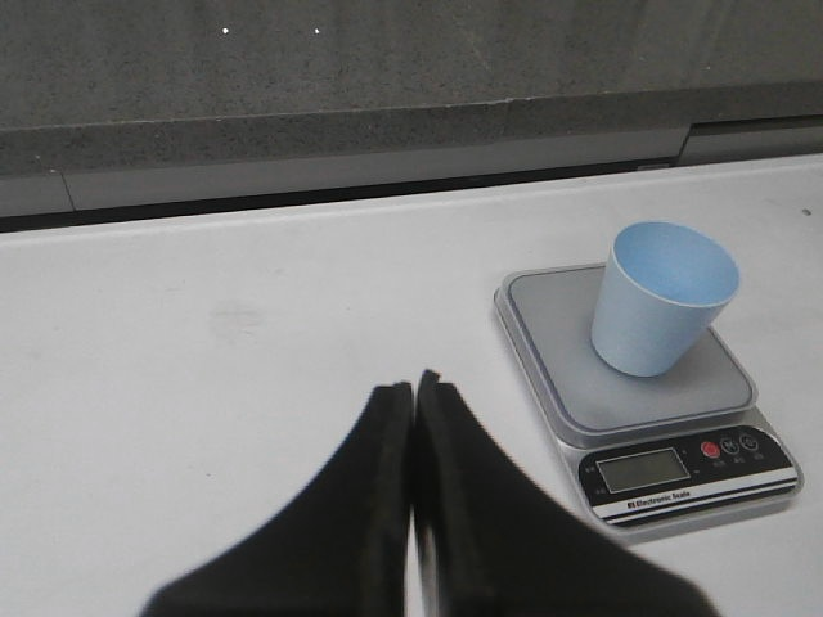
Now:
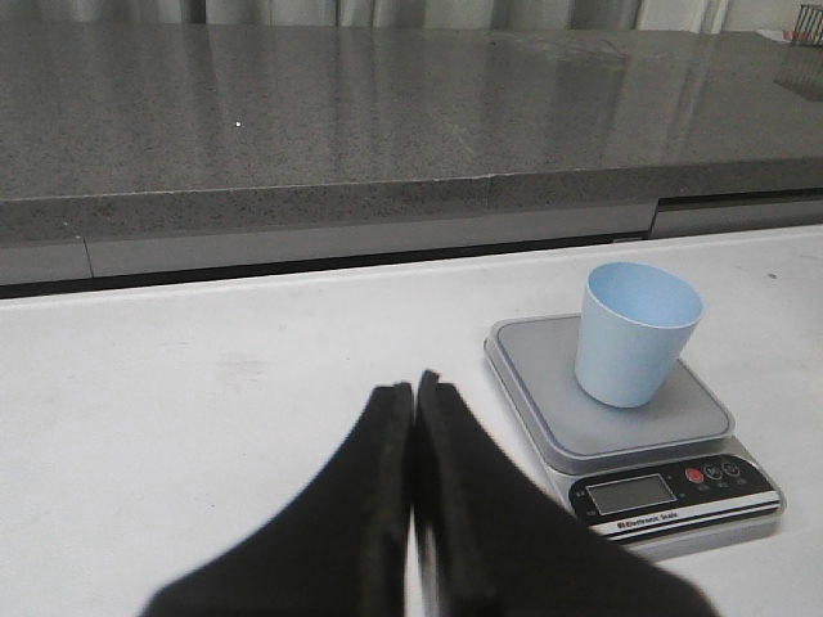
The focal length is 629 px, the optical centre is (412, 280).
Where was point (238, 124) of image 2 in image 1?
[225, 30]
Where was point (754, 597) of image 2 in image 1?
[762, 580]
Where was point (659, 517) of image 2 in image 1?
[670, 496]
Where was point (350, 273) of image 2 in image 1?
[352, 206]
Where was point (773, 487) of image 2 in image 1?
[791, 463]
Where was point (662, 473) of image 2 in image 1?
[677, 447]
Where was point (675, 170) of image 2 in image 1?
[715, 92]
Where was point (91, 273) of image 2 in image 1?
[72, 206]
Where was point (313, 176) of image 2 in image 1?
[309, 101]
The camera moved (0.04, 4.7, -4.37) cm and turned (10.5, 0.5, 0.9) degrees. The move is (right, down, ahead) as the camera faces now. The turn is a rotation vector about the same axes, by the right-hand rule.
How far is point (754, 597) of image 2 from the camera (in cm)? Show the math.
Match in image 1: (762, 580)
Lens distortion: small
Corrected for the turn = (762, 580) rotated by (-10.5, -0.5, -0.9) degrees = (800, 728)
Parallax in y = 728 - 597 = 131 px
Pixels from centre = 728 - 280 = 448 px
Depth = (focal length · move down - pixels from centre · move ahead) / parallax = (629 · 4.7 - 448 · (-4.37)) / 131 = (2956.3 - (-1957.76)) / 131 = 4914.06 / 131 = 37.5 cm
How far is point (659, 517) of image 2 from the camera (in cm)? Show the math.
Match in image 1: (670, 496)
Lens distortion: small
Corrected for the turn = (670, 496) rotated by (-10.5, -0.5, -0.9) degrees = (690, 629)
Parallax in y = 629 - 517 = 112 px
Pixels from centre = 629 - 280 = 349 px
Depth = (focal length · move down - pixels from centre · move ahead) / parallax = (629 · 4.7 - 349 · (-4.37)) / 112 = (2956.3 - (-1525.13)) / 112 = 4481.43 / 112 = 40.0 cm
